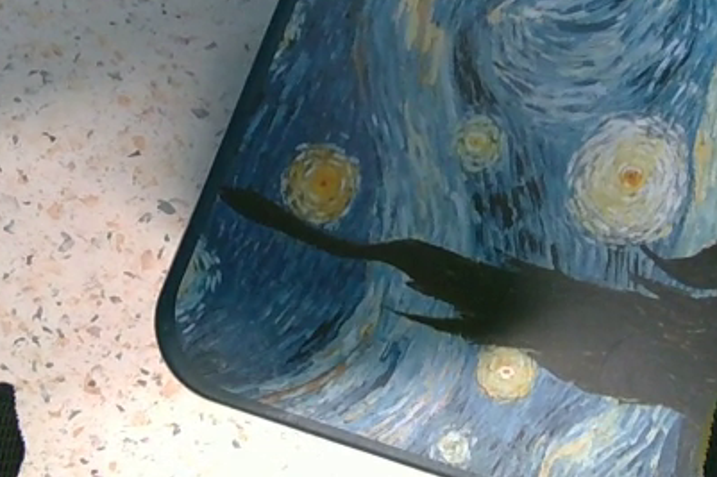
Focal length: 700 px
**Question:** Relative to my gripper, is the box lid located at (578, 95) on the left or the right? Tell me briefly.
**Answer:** Right, I think.

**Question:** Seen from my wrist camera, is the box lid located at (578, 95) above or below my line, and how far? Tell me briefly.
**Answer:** Approximately 29 millimeters up.

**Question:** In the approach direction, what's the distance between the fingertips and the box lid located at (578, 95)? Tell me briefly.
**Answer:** 45 millimeters along the approach axis.

